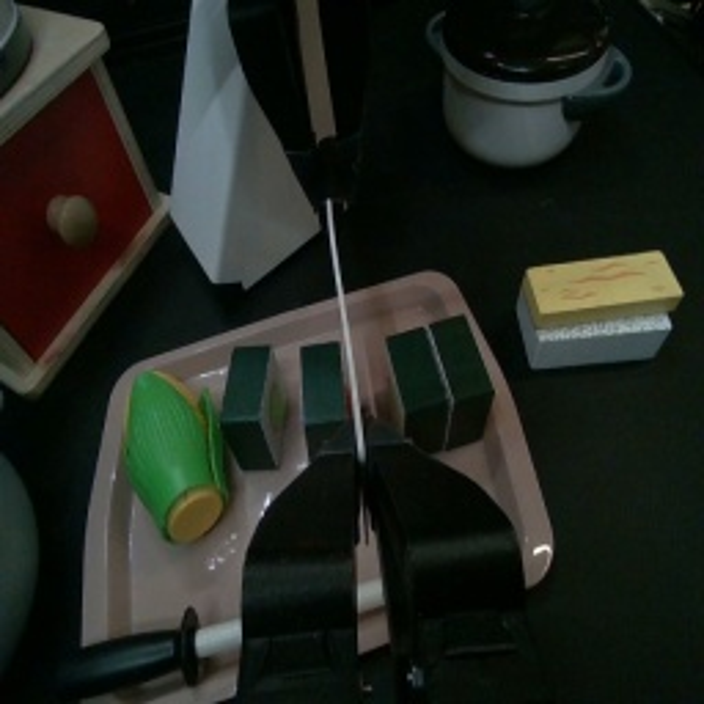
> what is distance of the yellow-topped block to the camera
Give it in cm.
Approximately 22.4 cm.
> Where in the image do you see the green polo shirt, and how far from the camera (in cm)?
There isn't a green polo shirt in this view.
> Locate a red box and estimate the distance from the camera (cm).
72,193, 27.6 cm
